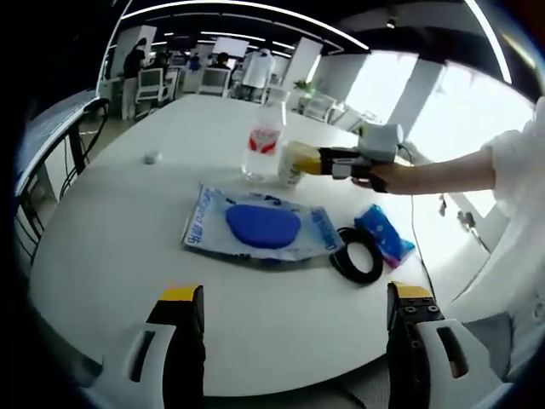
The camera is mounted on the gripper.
What's the depth to the bottle (centimeters)? Round it.
Answer:
28 centimetres
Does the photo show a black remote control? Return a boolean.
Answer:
false
So is the point at (285, 269) further from the camera than 16 centimetres, would you say? Return a boolean.
Answer:
true
What is the distance between the camera and the point at (338, 96) (centimeters)? Round it.
Answer:
415 centimetres
